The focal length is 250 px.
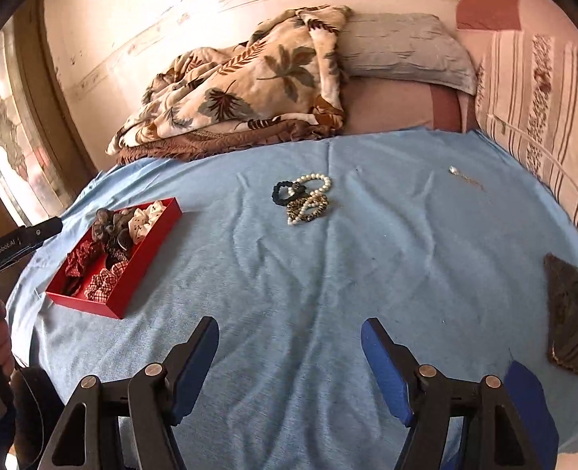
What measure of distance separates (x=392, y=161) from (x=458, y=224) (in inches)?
7.92

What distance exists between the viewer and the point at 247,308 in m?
0.244

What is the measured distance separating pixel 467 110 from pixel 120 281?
2.847 feet

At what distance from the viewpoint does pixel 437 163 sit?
395 millimetres

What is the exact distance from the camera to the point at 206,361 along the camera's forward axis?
8.6 centimetres

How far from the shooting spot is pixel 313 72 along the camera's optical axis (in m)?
0.494

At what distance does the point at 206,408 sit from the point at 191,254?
21.8cm

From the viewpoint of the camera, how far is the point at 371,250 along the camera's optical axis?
274mm

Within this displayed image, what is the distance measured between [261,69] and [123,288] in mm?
547

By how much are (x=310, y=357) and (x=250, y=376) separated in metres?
0.056

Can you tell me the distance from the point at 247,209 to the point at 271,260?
0.129m

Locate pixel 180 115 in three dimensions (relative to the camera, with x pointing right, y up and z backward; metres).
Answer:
(-0.299, 0.339, -0.574)

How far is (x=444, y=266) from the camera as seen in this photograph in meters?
0.229

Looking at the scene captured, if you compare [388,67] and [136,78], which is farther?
[136,78]

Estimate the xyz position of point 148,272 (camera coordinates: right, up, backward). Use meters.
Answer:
(-0.208, -0.052, -0.317)

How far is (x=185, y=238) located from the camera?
364 millimetres

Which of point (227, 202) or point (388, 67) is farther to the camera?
point (388, 67)

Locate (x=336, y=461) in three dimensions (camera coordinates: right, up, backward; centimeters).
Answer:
(3.4, -16.2, -11.7)

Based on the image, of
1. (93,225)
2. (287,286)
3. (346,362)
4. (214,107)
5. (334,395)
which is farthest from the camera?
(214,107)

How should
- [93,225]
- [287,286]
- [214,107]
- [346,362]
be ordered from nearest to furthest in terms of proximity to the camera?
[346,362]
[287,286]
[93,225]
[214,107]

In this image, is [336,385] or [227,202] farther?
[227,202]

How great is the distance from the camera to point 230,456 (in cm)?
12.8

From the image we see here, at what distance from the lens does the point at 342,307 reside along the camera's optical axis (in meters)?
0.225
